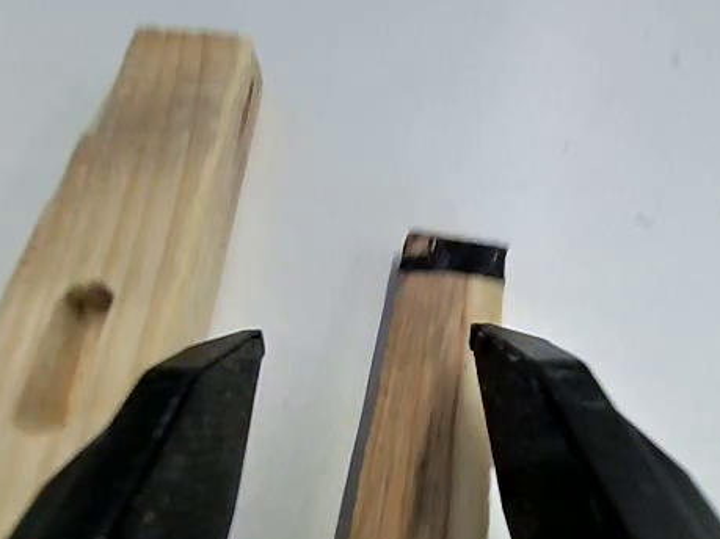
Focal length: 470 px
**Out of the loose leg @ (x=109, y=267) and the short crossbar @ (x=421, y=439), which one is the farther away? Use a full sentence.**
Seen from the camera, of the loose leg @ (x=109, y=267) and the short crossbar @ (x=421, y=439) the further one is the loose leg.

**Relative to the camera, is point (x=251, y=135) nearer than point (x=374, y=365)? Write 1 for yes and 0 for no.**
0

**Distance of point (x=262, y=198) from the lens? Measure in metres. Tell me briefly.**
The distance between the lens and point (x=262, y=198) is 0.149 meters.

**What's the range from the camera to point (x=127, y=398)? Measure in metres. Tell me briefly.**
The camera's distance to point (x=127, y=398) comes out to 0.069 meters.

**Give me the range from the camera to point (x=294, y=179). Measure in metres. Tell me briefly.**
Looking through the camera, point (x=294, y=179) is about 0.152 meters away.

